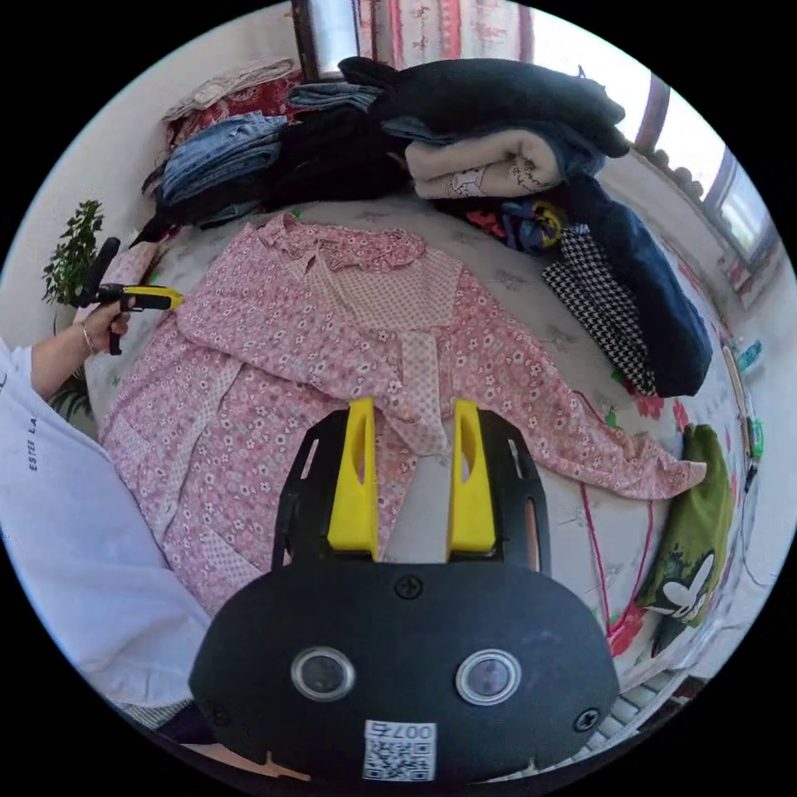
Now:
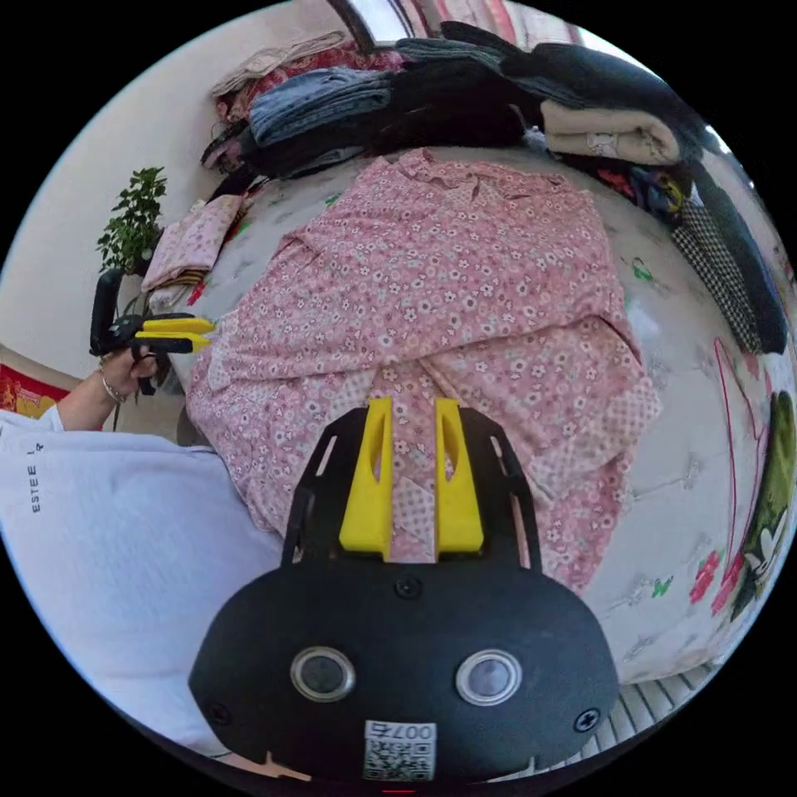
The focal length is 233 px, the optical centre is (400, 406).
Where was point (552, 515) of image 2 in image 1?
hidden
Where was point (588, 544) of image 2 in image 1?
hidden
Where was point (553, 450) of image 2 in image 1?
hidden
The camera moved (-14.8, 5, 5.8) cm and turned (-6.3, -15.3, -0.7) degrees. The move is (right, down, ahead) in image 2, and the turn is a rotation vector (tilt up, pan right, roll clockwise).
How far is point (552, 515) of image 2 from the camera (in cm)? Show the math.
Same point in image 1: hidden, so can't triangulate
Estimated depth ≈ 14.6 cm
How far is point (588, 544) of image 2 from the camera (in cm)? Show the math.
Same point in image 1: hidden, so can't triangulate
Estimated depth ≈ 13.0 cm
